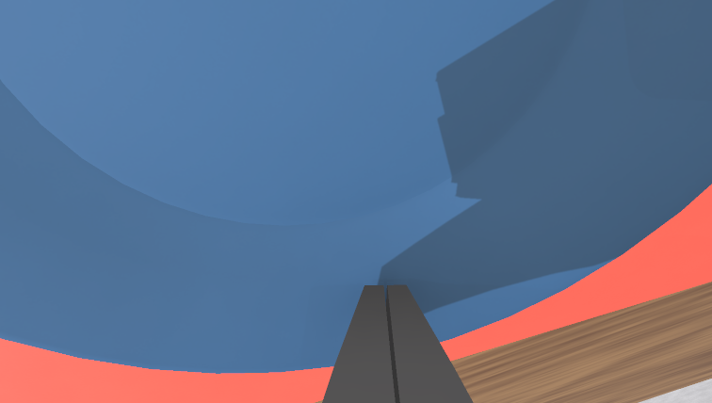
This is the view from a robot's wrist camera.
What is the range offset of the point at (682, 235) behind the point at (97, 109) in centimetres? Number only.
7.2

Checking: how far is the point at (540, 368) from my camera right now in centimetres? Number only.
24.0

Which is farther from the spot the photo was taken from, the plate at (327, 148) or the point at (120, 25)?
plate at (327, 148)

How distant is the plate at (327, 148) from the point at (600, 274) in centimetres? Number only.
12.8

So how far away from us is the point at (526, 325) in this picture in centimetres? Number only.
20.9

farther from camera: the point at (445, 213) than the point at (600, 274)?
No

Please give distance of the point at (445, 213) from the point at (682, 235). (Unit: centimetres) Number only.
10.2

